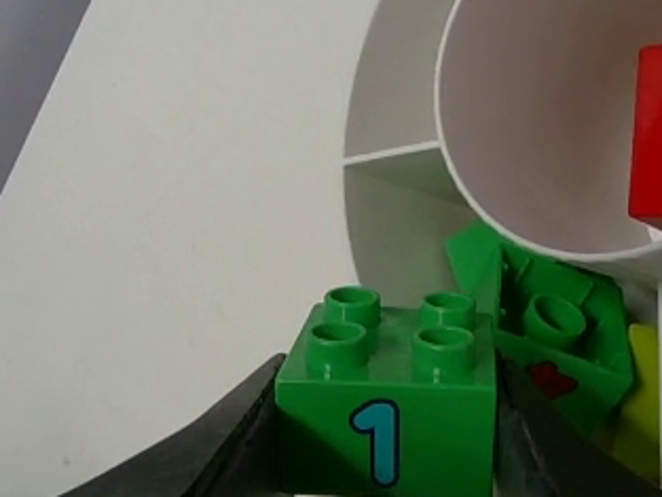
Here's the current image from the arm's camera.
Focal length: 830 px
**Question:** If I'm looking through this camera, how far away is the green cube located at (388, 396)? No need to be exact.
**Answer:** About 115 mm.

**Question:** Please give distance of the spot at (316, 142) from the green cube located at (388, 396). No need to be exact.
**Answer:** About 224 mm.

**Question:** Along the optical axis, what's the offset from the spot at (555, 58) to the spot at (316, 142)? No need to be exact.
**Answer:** About 179 mm.

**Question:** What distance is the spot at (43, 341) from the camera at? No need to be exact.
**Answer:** About 443 mm.

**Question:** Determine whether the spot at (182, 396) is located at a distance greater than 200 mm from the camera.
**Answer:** Yep.

